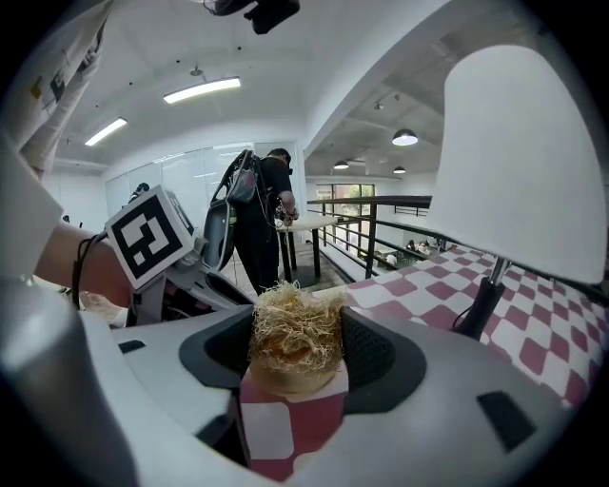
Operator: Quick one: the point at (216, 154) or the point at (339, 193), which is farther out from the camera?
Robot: That's the point at (339, 193).
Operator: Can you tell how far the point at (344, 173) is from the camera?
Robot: The point at (344, 173) sits about 5.9 m away.
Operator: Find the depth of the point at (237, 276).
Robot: Approximately 2.1 m.
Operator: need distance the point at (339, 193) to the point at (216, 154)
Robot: Somewhere around 5.6 m.
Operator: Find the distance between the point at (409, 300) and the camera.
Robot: Roughly 0.3 m from the viewpoint.
